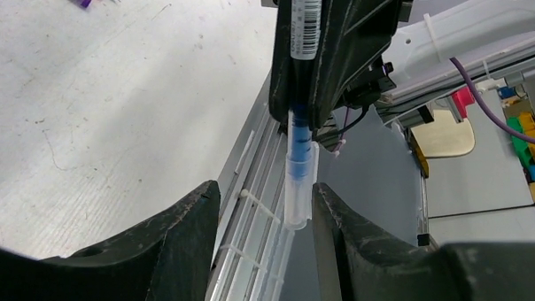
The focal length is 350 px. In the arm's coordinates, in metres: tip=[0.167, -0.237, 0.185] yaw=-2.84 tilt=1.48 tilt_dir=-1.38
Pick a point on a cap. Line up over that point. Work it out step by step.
Cap: at (298, 187)
Going straight down, the gripper lands at: (81, 253)
Offset right in the image ≈ 0.014 m
Offset up in the image ≈ 0.003 m
Image right, in the arm's axes = (cos(yaw), sin(yaw)) = (cos(-2.84), sin(-2.84)) = (-0.955, -0.297)
Image up, in the arm's axes = (-sin(yaw), cos(yaw)) = (0.297, -0.955)
Move = offset right * image right + offset up * image up = 0.014 * (-0.955, -0.297) + 0.003 * (0.297, -0.955) = (-0.012, -0.007) m
Goal = tip + move = (0.167, -0.237) + (-0.012, -0.007) = (0.155, -0.244) m
Length of the move = sqrt((-0.012)^2 + (-0.007)^2) = 0.014 m
Lined up to begin with (within 0.02 m)? 0.014 < 0.02, so yes
